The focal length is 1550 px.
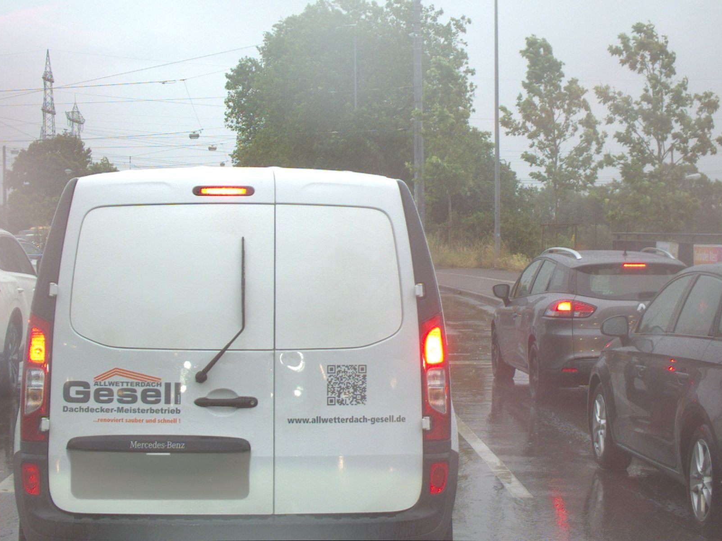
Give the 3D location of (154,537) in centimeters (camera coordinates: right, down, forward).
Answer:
(-76, 98, 568)

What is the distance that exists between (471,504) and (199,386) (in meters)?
1.11

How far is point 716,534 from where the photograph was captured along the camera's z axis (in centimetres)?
752

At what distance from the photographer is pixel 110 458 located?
5.75 meters

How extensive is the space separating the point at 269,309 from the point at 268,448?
52cm

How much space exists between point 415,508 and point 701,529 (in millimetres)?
2250

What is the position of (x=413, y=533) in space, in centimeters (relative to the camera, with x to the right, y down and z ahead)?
(20, 98, 579)

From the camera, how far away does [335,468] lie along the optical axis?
18.9ft

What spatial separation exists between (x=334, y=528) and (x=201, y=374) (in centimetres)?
75

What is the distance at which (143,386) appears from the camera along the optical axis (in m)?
5.76

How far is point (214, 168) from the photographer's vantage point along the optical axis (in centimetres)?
578

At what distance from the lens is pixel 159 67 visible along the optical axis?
225 inches

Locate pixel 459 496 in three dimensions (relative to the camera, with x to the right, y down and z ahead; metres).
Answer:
(0.37, 0.84, 5.82)

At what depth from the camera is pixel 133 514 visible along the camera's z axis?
5.72 m

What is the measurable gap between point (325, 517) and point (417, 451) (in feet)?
1.38

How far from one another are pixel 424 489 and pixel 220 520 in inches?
30.3

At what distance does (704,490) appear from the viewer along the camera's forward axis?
7.64m

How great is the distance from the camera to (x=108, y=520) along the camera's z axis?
5.73 meters
